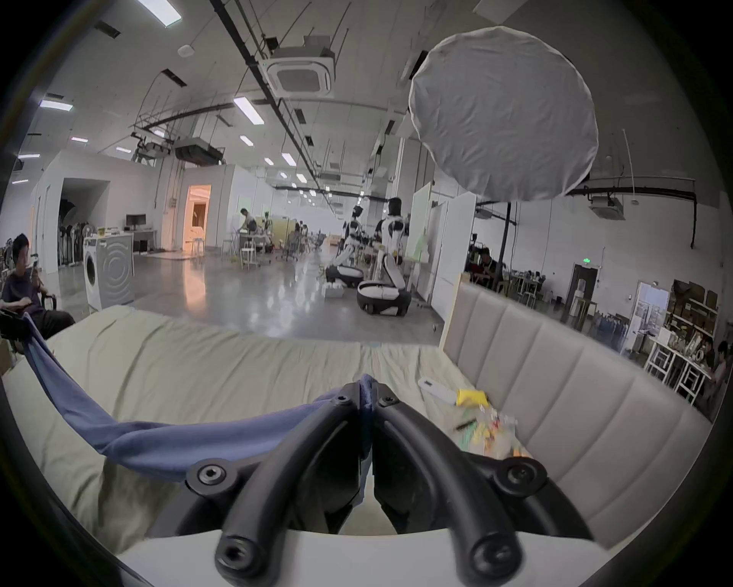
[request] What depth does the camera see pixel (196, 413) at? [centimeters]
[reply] 41.7 centimeters
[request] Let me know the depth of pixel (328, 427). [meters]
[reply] 0.069 meters
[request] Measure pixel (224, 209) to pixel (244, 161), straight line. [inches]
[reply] 78.5 inches
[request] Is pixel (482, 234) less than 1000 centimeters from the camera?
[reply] yep
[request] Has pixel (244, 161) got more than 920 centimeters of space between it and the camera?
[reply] nope
